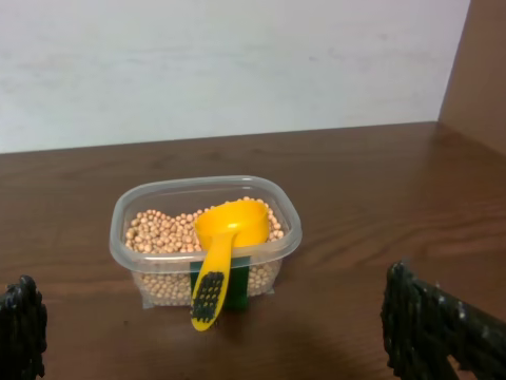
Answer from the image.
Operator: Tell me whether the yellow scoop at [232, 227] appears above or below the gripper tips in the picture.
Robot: above
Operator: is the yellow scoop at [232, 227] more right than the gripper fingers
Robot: yes
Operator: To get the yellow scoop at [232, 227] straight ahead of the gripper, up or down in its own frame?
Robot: down
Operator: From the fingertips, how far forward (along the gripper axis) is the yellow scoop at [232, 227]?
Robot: 16.9 cm
